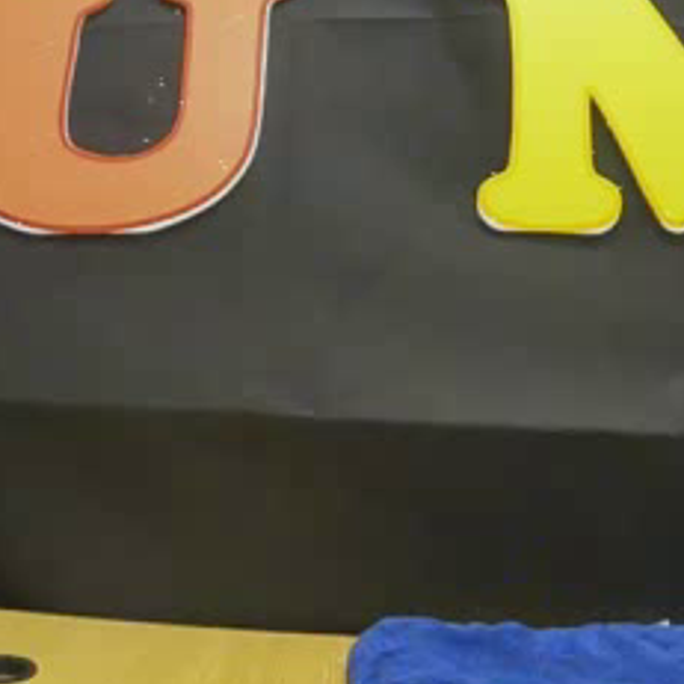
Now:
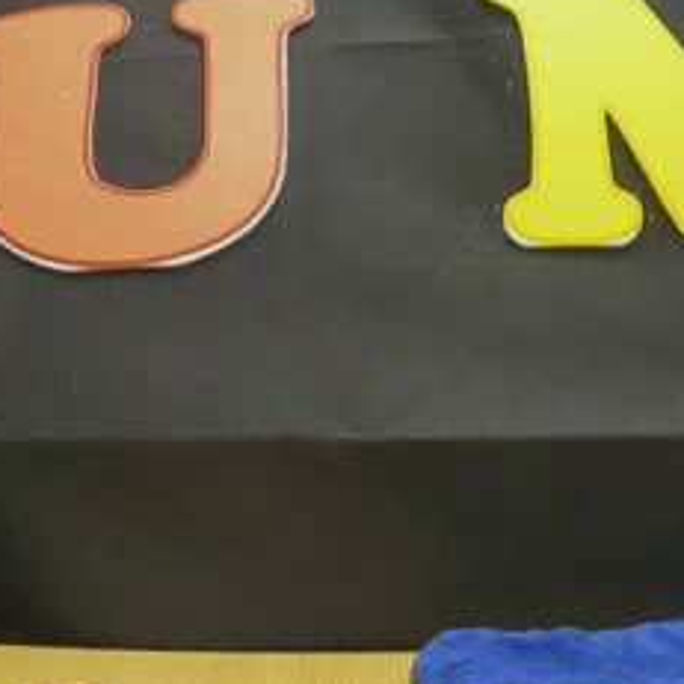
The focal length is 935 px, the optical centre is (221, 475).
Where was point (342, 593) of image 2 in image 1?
[288, 572]
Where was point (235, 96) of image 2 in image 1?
[214, 66]
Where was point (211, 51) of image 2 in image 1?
[194, 20]
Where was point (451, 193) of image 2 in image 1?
[426, 172]
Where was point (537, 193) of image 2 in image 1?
[514, 176]
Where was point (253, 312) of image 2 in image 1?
[217, 283]
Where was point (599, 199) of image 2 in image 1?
[578, 186]
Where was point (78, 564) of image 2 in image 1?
[29, 528]
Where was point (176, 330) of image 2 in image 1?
[140, 297]
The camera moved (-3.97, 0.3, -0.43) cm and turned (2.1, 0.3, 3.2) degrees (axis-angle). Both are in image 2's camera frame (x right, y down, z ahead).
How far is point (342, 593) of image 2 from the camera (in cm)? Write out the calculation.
Match in image 1: (288, 572)
Lens distortion: too large to triangulate
Estimated depth: about 69.9 cm
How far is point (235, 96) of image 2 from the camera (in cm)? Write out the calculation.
Match in image 1: (214, 66)
Lens distortion: too large to triangulate
Estimated depth: about 71.5 cm
